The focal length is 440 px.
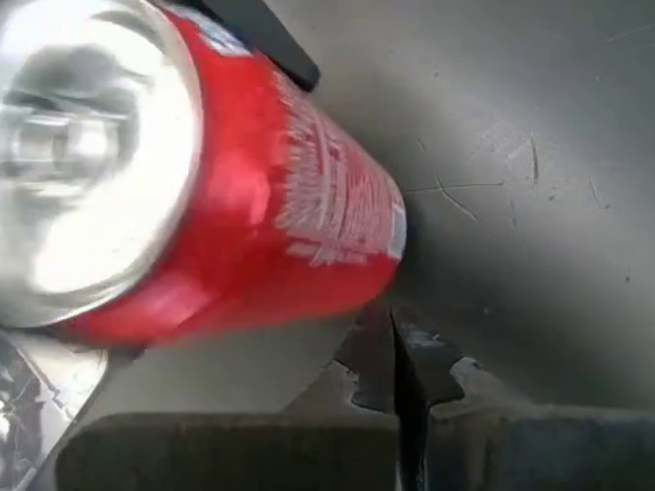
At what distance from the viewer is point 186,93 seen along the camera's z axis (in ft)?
0.20

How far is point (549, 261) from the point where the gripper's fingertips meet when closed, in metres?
0.09

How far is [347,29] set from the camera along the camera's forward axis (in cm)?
20.2

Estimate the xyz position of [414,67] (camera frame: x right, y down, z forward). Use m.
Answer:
(0.037, -0.076, 0.189)

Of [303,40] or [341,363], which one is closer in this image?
[341,363]

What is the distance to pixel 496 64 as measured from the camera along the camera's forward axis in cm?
17.5

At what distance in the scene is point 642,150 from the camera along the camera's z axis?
15.4cm

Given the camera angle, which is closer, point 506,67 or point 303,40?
point 506,67

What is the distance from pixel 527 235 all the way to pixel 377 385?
0.12 m

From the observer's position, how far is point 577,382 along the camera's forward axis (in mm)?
158

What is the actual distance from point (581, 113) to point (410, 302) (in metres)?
0.10

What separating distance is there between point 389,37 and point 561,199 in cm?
10.0

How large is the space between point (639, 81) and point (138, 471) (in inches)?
7.53

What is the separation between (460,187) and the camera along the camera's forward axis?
0.585 feet

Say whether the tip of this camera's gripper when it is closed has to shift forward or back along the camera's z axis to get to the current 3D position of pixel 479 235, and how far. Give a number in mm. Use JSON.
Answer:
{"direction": "forward", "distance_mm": 66}

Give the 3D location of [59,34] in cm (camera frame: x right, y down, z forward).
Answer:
(-4.0, -3.1, 6.6)

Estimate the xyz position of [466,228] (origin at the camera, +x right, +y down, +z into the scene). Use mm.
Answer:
(56, -7, 177)

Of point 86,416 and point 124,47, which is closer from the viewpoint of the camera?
point 124,47

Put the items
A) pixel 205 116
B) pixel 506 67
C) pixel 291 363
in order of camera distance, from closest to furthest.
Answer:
pixel 205 116, pixel 506 67, pixel 291 363

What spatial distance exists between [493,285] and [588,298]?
0.109ft

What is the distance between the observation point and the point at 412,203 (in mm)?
186

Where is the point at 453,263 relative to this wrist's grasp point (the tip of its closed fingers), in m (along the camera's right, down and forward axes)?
(0.038, -0.012, 0.069)

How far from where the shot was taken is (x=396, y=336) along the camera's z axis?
86 mm

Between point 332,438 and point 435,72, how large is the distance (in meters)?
0.18

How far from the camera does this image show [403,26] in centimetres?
19.1

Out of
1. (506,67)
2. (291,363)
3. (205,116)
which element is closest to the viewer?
(205,116)

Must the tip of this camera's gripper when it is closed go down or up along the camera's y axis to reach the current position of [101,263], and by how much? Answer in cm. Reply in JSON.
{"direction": "up", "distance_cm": 1.7}
